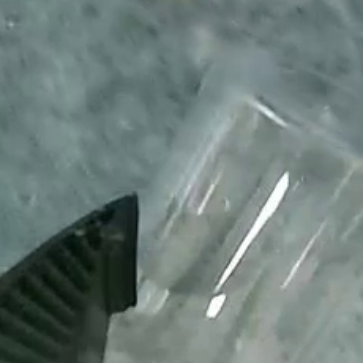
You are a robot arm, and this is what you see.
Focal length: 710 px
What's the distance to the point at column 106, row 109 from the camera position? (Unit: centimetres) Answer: roughly 15 centimetres
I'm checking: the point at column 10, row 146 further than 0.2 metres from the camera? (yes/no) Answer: no
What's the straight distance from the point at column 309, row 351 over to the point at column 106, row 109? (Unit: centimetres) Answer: roughly 7 centimetres
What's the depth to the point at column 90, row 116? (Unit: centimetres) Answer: roughly 15 centimetres
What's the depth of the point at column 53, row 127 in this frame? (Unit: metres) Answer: roughly 0.16 metres
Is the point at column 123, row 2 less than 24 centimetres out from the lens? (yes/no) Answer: yes
